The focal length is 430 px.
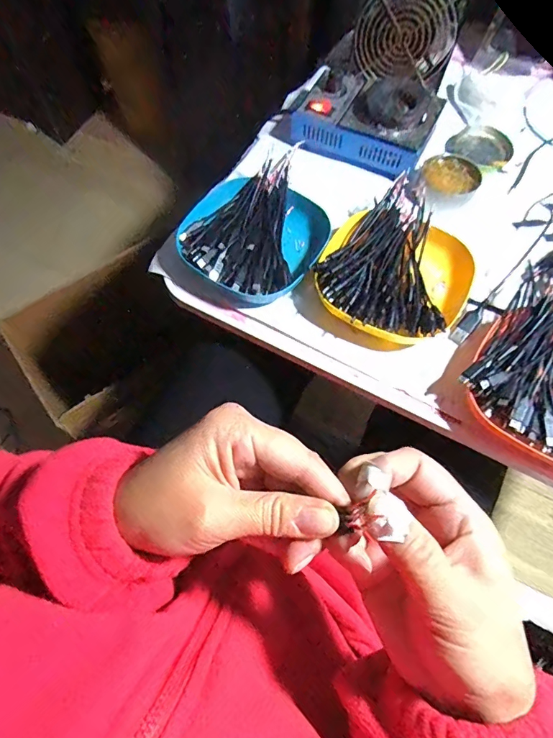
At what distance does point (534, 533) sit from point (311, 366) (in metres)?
0.71

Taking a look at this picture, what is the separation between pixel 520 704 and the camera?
184 mm

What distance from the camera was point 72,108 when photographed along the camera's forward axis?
1065 millimetres

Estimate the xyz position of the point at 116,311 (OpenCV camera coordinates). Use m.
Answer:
(-0.300, -0.105, 0.796)

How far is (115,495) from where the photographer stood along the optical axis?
0.659ft

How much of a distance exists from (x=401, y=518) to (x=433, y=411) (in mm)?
230

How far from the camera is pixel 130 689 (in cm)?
17.8

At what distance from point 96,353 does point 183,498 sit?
68.2 centimetres

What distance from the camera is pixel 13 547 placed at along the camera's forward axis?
0.705 ft

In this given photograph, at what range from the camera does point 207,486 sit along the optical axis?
0.619 ft

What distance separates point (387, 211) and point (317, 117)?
0.16 meters

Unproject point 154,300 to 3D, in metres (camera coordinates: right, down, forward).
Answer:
(-0.231, -0.126, 0.806)

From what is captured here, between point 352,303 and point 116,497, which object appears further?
point 352,303

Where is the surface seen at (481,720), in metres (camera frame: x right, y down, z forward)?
(0.091, 0.156, 0.184)

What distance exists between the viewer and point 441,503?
8.31 inches

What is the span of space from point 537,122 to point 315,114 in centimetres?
27.8

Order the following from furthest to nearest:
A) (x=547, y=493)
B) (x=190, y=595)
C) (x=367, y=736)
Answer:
(x=547, y=493), (x=190, y=595), (x=367, y=736)

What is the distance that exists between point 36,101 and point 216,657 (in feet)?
3.96

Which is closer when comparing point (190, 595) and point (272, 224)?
point (190, 595)

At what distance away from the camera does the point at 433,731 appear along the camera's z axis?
0.601ft

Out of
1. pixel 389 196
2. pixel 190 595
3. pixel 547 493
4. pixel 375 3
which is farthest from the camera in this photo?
pixel 547 493

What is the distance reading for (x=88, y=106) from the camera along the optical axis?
1090mm

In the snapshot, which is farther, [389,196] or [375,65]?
[375,65]
